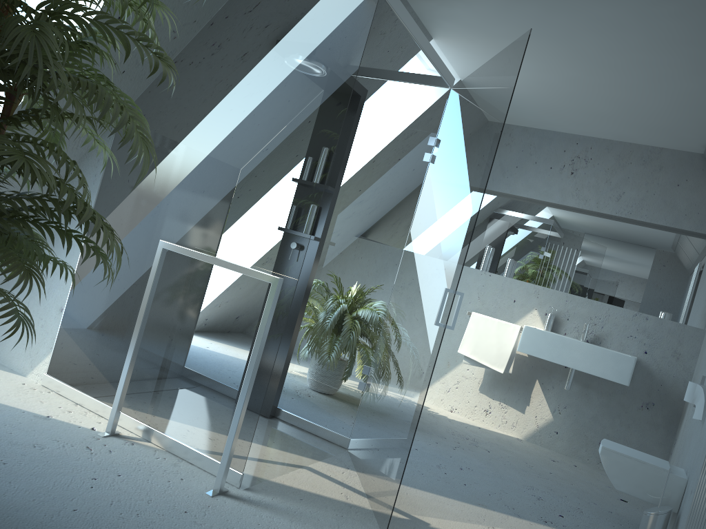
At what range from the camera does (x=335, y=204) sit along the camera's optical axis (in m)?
3.56

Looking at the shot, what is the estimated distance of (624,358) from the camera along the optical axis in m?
4.29

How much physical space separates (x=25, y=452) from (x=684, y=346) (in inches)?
169

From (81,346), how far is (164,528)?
1238mm

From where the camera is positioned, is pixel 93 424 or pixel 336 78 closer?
pixel 336 78

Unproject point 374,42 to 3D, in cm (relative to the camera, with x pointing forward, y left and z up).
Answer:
(359, -13, 131)

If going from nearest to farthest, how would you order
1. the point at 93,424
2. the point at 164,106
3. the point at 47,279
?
1. the point at 93,424
2. the point at 164,106
3. the point at 47,279

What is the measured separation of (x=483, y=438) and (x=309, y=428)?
167cm

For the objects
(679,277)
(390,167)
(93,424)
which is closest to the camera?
(93,424)

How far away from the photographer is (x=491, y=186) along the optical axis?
5244 millimetres

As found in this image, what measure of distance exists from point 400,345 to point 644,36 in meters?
1.99

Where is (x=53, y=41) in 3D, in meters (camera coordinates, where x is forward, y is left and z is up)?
(1.27, 0.62, 0.47)

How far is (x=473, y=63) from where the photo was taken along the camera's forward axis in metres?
4.11

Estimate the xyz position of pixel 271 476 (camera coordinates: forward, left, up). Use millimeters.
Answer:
(2666, 356, -924)

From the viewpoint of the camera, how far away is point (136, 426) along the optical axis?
2696 mm

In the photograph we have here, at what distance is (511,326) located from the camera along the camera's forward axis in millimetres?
4836

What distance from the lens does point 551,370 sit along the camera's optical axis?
4866mm

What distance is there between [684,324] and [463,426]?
1802 millimetres

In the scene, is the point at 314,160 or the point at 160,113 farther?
the point at 160,113

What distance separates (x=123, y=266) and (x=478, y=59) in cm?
260

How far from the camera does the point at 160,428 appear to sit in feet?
8.68

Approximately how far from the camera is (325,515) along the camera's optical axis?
2.42m
